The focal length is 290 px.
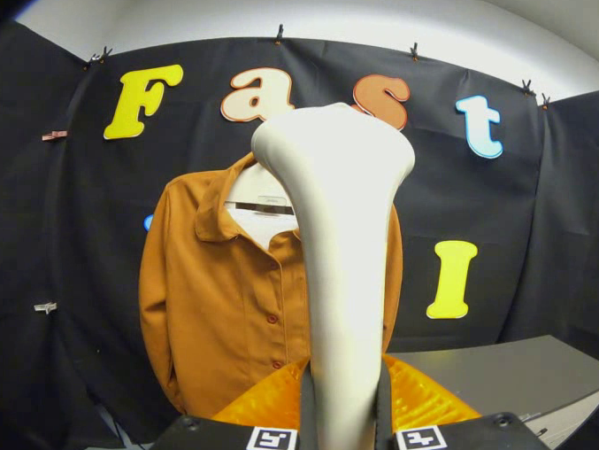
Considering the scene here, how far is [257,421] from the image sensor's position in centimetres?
7.8

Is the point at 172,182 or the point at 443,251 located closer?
the point at 172,182

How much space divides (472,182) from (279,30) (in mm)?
953

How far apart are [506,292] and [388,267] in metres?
0.790

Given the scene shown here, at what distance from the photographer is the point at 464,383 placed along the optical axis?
0.395 metres

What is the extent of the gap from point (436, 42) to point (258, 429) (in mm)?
1323

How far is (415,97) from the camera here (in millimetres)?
830

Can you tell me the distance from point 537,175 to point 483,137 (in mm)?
312

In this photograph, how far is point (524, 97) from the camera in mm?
826

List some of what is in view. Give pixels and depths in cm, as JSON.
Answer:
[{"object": "garment steamer", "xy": [341, 256], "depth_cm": 11.2}, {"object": "rust-orange shirt", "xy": [218, 291], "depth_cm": 43.9}, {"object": "grey counter", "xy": [528, 380], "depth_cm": 34.1}]

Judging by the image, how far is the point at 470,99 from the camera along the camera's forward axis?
2.684 ft

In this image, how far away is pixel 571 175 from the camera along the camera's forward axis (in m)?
0.710

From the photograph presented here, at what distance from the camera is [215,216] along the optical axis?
41.5 cm

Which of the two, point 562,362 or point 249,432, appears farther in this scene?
point 562,362

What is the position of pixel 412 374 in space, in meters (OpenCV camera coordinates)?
(0.046, 0.075, 0.103)

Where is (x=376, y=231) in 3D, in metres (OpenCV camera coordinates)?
(0.031, 0.003, 0.116)

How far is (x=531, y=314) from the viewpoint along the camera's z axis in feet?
2.591
